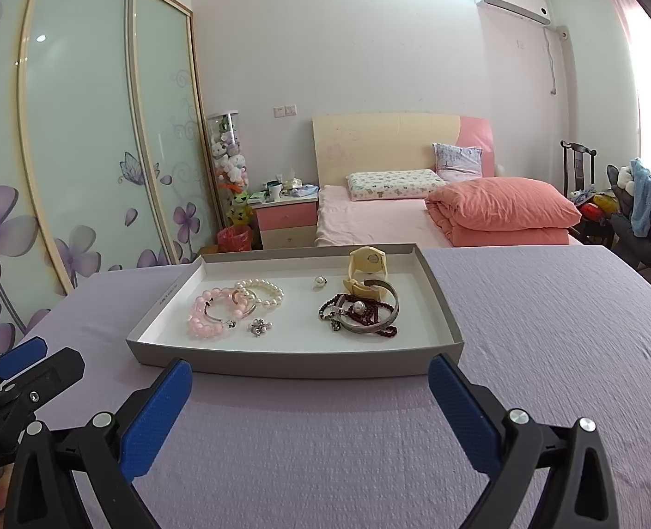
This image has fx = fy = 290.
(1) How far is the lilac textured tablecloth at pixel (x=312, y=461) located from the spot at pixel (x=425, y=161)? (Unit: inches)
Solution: 87.7
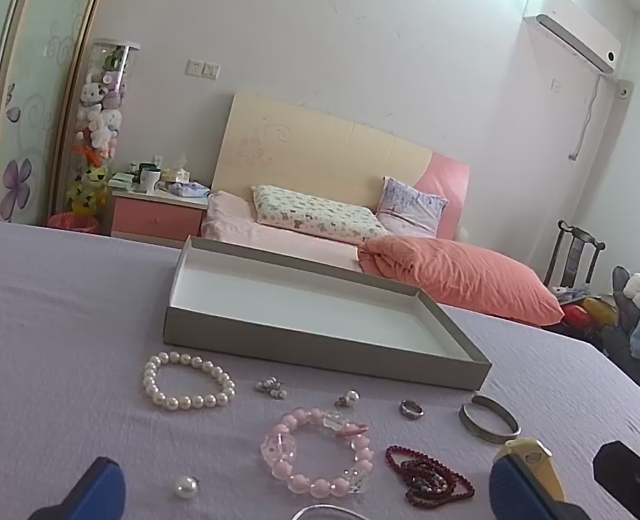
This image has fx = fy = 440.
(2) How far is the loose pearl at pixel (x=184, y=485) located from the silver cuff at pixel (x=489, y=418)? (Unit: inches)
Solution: 11.9
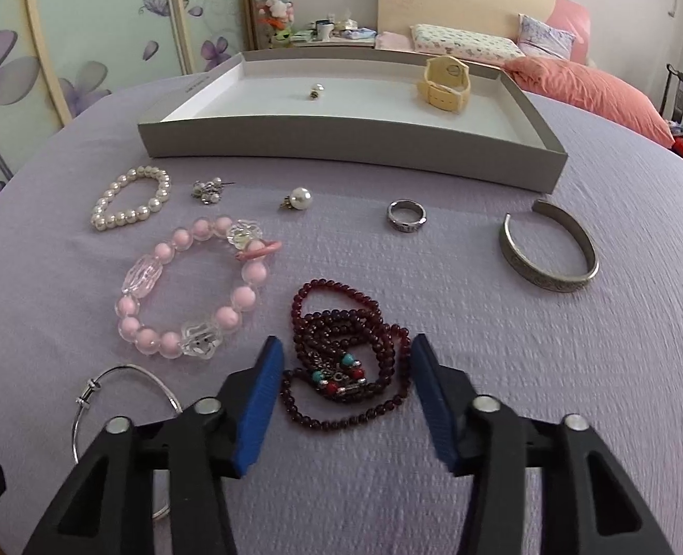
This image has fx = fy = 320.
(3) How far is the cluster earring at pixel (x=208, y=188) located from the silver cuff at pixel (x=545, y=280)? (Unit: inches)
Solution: 8.0
